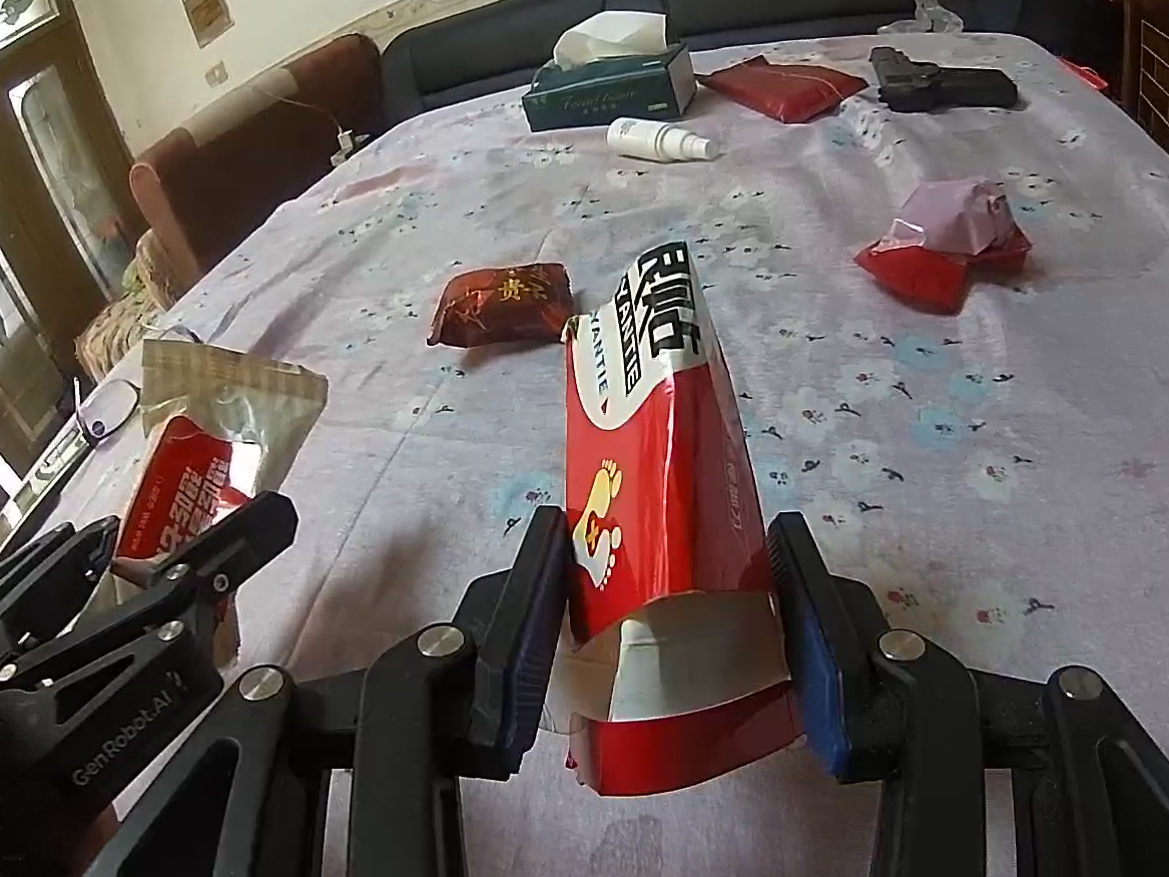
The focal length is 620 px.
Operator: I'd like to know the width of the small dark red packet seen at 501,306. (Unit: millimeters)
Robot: roughly 36 millimeters
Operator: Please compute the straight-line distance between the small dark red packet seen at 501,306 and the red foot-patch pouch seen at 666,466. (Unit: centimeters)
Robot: roughly 20.6 centimeters
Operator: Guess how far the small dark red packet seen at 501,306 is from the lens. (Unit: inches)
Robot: roughly 10.9 inches
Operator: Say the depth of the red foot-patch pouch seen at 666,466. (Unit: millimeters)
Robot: roughly 90 millimeters
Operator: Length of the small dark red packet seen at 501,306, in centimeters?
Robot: roughly 6.8 centimeters
